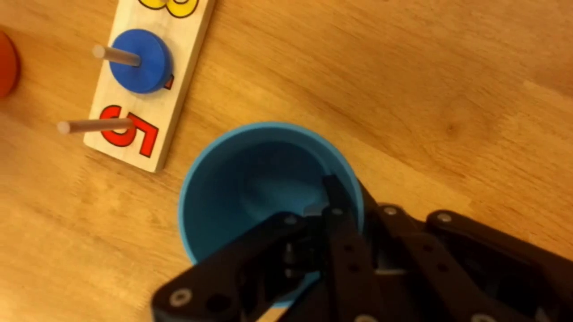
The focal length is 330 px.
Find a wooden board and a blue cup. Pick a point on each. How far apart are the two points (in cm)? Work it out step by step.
Wooden board: pixel (176, 20), depth ≈ 20.5 cm
Blue cup: pixel (253, 178), depth ≈ 20.2 cm
Gap in the image plane ≈ 11.0 cm
Depth gap = 20.5 − 20.2 = 0.3 cm
Straight-line distance = √(gap in the image plane² + depth gap²) = √(11.0² + 0.3²) = 11.0 cm
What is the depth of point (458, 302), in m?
0.074
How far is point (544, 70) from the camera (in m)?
0.188
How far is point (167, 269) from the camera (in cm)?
24.5
